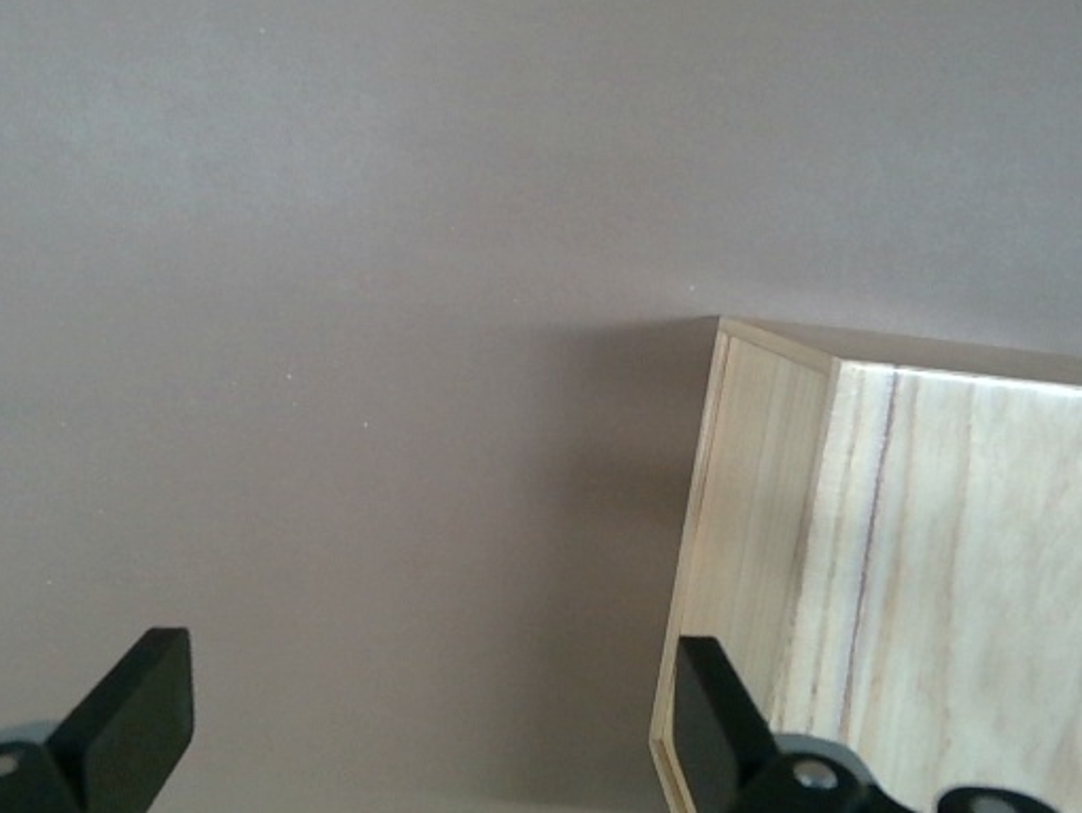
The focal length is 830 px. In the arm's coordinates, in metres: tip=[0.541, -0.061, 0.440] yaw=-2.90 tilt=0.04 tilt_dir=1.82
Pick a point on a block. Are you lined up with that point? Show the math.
Block: pixel (919, 555)
Spot straight below the gripper: (472, 380)
Offset right in the image ~ 0.225 m
Offset up in the image ~ -0.065 m
Image right, in the arm's axes = (cos(yaw), sin(yaw)) = (cos(-2.90), sin(-2.90)) = (-0.971, -0.239)
Image up, in the arm's axes = (-sin(yaw), cos(yaw)) = (0.239, -0.971)
Move = offset right * image right + offset up * image up = 0.225 * (-0.971, -0.239) + (-0.065) * (0.239, -0.971) = (-0.234, 0.009) m
Target = tip + move = (0.541, -0.061) + (-0.234, 0.009) = (0.307, -0.052) m
Distance to move = sqrt((-0.234)**2 + 0.009**2) = 0.234 m
Lined up (within 0.02 m)? 0.234 >= 0.02, so no
